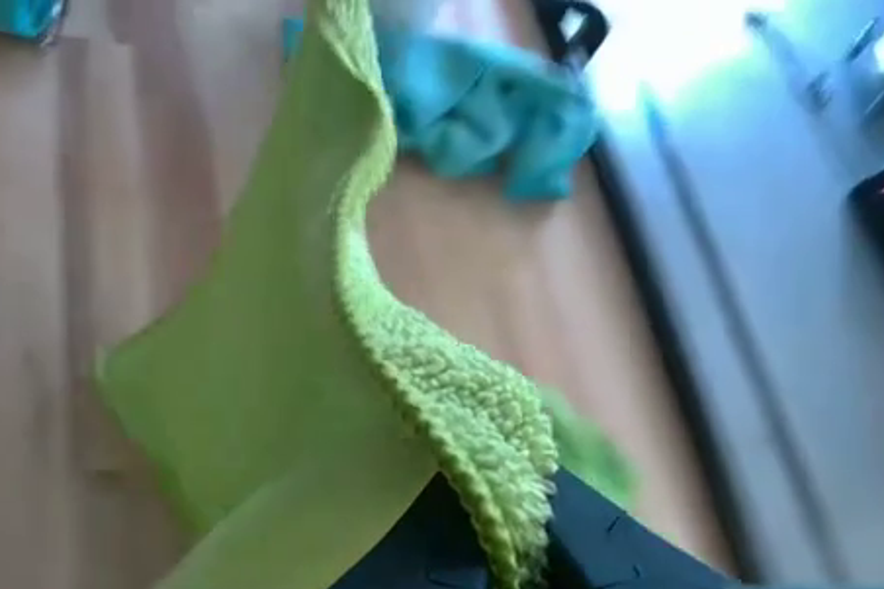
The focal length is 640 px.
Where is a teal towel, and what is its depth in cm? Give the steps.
Pixel: (491, 108)
Opposite edges: (456, 177), (499, 47)
Size in pixels = √((499 - 456)² + (177 - 47)²) = 137 px
Real size ≈ 10.8 cm
Depth = focal length × real size / size in pixels = 640 × 10.8 / 137 = 50.5 cm
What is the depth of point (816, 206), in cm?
254.9
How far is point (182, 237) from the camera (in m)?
0.382
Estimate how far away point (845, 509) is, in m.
1.915
